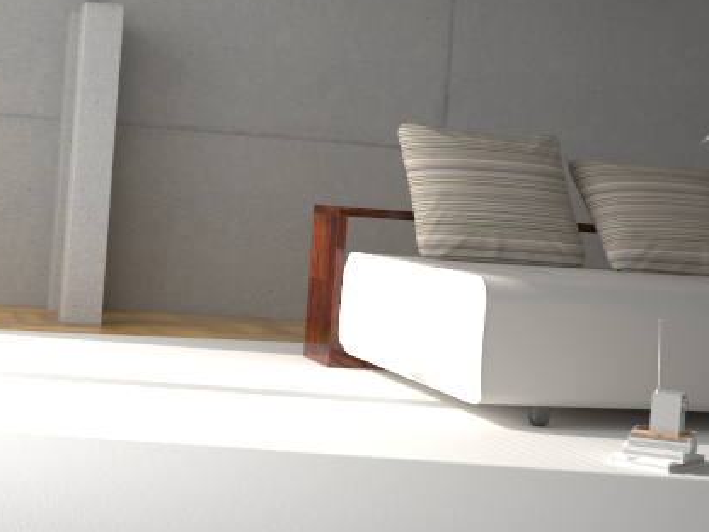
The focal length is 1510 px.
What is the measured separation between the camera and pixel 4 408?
4.88 m

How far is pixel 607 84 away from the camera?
9693 mm

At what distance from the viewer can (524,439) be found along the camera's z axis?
5082 mm

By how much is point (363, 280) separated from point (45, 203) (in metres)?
2.94

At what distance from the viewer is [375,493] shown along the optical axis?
3954mm

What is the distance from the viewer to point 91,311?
783cm

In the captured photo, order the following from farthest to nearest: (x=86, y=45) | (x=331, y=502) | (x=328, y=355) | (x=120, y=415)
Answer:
(x=86, y=45), (x=328, y=355), (x=120, y=415), (x=331, y=502)

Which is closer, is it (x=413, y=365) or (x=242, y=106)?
(x=413, y=365)

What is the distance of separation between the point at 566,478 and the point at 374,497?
75 cm

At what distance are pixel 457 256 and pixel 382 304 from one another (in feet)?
1.79

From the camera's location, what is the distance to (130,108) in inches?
345

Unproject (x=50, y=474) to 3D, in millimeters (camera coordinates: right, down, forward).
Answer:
(-779, 533, 3863)

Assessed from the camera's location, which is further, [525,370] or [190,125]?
[190,125]

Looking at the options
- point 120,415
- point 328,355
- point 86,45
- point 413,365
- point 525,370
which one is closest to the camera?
point 120,415

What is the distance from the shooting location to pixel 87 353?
655cm

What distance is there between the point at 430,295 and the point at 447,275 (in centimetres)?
14

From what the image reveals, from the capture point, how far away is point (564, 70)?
9593 millimetres

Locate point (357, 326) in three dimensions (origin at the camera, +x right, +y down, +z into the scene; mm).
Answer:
(9, 255, 6448)

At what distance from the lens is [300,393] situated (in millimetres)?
5804

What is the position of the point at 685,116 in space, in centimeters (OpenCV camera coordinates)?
(216, -98, 988)

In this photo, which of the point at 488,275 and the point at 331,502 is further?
the point at 488,275

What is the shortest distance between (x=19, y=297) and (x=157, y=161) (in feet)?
3.69

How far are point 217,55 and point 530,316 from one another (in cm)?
417
